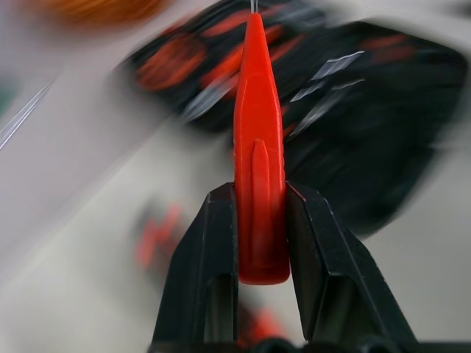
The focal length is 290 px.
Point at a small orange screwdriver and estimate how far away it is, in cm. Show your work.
Location: (259, 184)
Edge pixels: (234, 150), (284, 147)
Size in the image = √((284 - 234)² + (150 - 147)²) = 50 px
Actual size ≈ 1.7 cm
Depth = focal length × actual size / size in the image = 290 × 1.7 / 50 = 9.9 cm
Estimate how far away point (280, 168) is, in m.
0.093
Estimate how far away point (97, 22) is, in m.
0.325
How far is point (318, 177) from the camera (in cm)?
21.4
